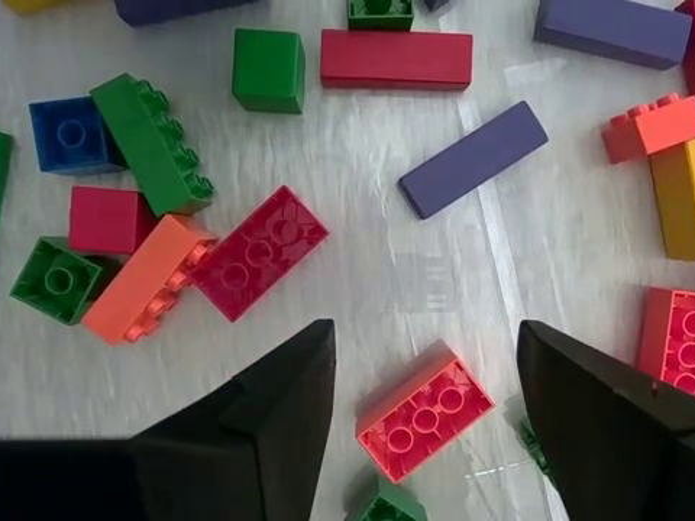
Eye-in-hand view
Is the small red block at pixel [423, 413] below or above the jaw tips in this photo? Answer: Below
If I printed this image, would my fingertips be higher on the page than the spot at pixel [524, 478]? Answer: Yes
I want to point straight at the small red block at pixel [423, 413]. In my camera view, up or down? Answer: Down
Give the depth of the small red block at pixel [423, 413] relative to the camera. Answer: 0.235 metres
